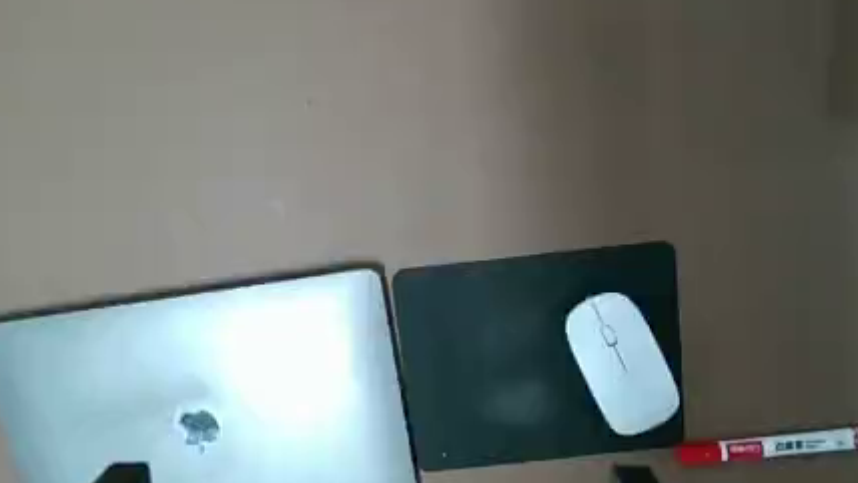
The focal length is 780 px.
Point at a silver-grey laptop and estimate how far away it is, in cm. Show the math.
Location: (257, 401)
Opposite edges: (12, 453), (401, 397)
Size in pixels = sqrt((401 - 12)**2 + (453 - 397)**2) = 393 px
Physical size ~ 30.3 cm
Depth = focal length * physical size / size in pixels = 780 * 30.3 / 393 = 60.1 cm
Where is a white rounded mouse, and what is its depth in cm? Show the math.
Location: (628, 373)
Opposite edges: (586, 380), (656, 345)
Size in pixels = sqrt((656 - 586)**2 + (380 - 345)**2) = 78 px
Physical size ~ 5.6 cm
Depth = focal length * physical size / size in pixels = 780 * 5.6 / 78 = 56.0 cm
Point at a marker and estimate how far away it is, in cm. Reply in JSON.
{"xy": [846, 437], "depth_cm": 58.8}
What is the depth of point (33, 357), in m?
0.58
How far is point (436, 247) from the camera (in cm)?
56.8
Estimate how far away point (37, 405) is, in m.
0.58
